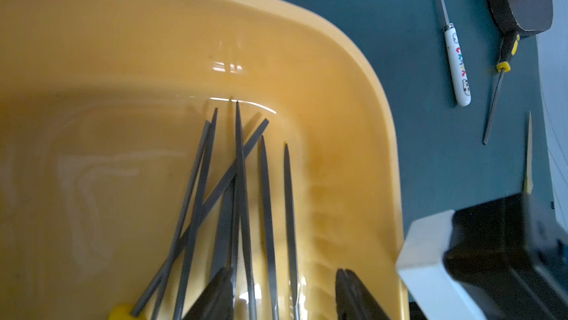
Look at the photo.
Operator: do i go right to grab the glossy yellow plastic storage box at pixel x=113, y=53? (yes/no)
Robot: no
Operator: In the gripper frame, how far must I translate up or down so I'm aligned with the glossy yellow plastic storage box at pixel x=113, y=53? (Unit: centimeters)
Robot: The up/down move of the end effector in its own frame that lines it up with the glossy yellow plastic storage box at pixel x=113, y=53 is 8 centimeters up.
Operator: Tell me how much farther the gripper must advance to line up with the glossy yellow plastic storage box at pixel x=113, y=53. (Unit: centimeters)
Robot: The glossy yellow plastic storage box at pixel x=113, y=53: 3 centimeters.
